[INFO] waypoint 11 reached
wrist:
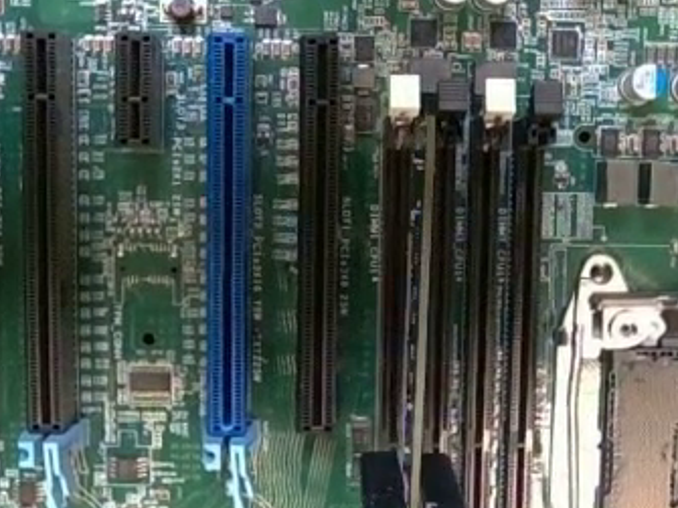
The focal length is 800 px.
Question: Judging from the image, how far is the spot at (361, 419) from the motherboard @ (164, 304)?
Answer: 5.4 cm

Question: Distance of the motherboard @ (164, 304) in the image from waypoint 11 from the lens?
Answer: 18.9 cm

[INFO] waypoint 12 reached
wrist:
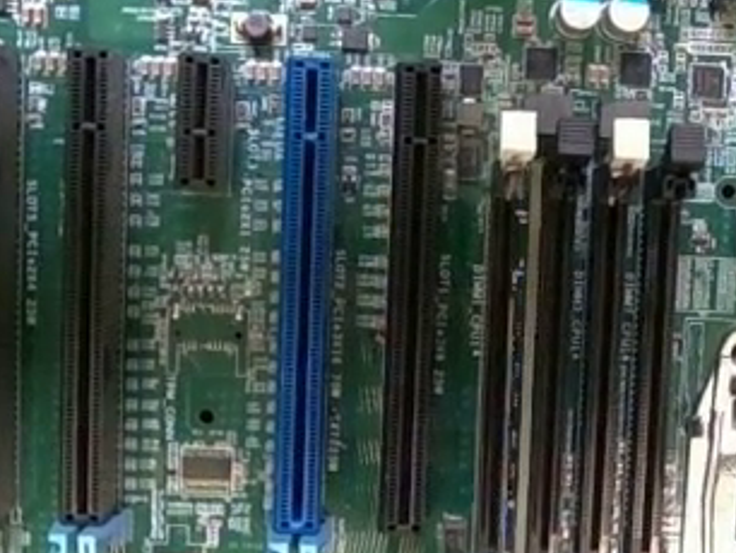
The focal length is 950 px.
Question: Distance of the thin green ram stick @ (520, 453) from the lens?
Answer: 18.0 cm

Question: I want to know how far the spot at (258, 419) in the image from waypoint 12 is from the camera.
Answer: 19.1 cm

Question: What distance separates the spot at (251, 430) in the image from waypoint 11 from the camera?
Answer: 18.8 cm

